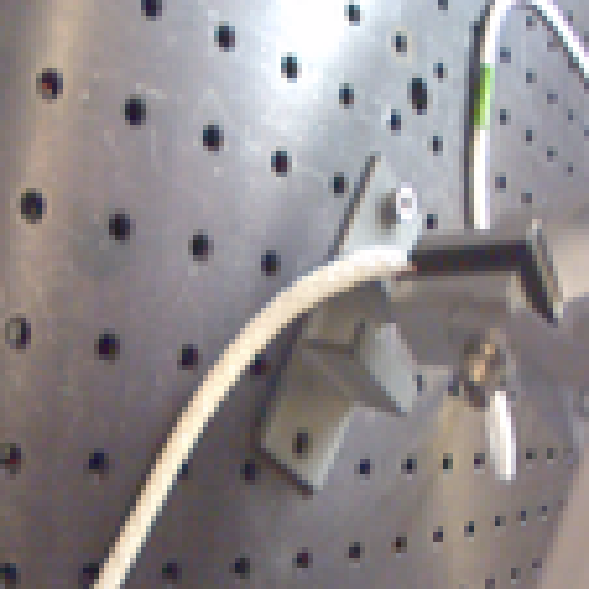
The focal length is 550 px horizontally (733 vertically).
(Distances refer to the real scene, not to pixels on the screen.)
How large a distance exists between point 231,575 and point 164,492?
0.118 ft

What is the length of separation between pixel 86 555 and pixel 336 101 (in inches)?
5.16

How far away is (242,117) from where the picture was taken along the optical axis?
159 mm

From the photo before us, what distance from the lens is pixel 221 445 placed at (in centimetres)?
15.8

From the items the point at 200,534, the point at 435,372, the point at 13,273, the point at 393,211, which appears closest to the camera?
the point at 13,273

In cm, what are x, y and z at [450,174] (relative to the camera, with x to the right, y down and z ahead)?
(6.4, -3.7, 21.7)

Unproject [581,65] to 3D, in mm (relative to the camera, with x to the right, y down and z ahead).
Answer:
(173, -104, 290)

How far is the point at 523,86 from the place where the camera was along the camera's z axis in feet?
0.83

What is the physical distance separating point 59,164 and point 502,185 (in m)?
0.20

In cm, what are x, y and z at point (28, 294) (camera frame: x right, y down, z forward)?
(-6.5, 0.0, 12.4)

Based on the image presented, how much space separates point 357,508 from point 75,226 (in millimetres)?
120

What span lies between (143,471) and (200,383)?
0.082 ft

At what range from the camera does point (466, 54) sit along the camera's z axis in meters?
0.22

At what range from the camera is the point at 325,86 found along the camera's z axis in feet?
0.58

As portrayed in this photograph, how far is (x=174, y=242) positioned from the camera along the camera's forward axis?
14.7cm

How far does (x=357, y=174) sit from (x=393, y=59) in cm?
3.9

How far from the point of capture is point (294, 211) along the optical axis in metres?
0.17

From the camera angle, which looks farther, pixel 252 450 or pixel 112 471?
pixel 252 450

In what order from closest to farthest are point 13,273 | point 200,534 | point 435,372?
point 13,273 < point 200,534 < point 435,372

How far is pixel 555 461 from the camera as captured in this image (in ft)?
0.92

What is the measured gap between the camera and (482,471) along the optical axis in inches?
9.27
